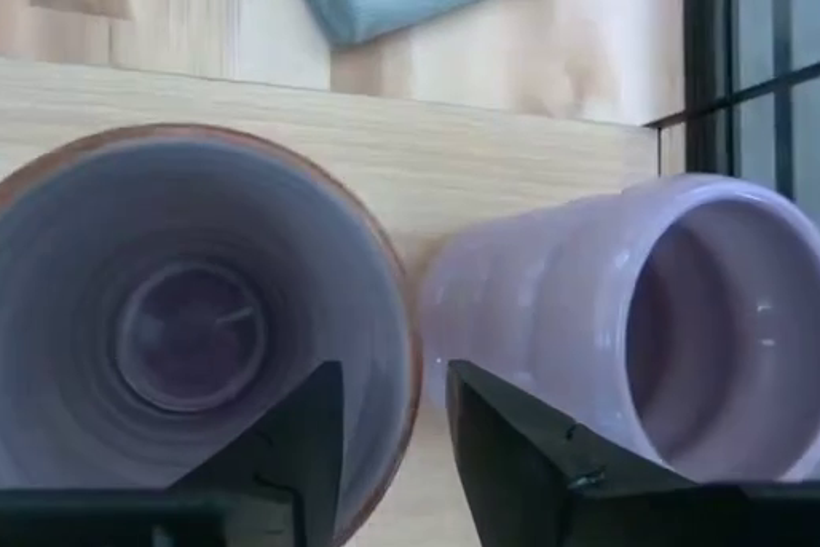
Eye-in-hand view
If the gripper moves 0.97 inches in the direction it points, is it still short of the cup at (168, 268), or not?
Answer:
yep
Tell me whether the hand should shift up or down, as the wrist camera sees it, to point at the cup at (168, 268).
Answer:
up
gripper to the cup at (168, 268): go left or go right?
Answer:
left
